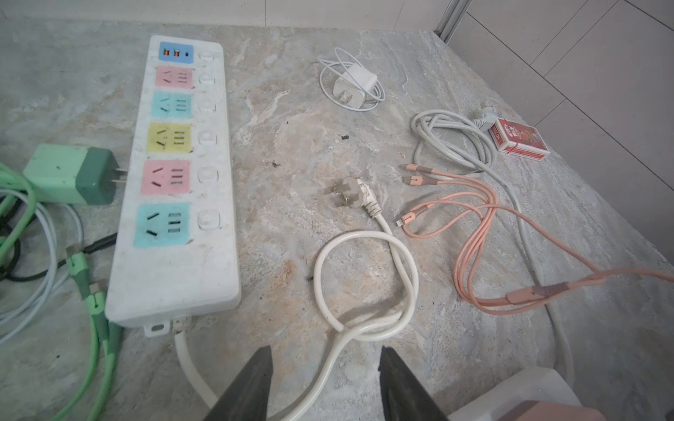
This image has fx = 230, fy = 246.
The gripper is over the long power strip and must go to the white plug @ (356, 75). Which way across the image should it move, left or right?
right
Using column numbers that increase to the right, is the column of the white plug the smaller number compared with the long power strip?
no
To get the white plug sharp after focusing on the long power strip, would the focus have to move farther out?
yes
If the white plug and the long power strip swapped places, would the white plug look bigger to the camera afterward?
yes
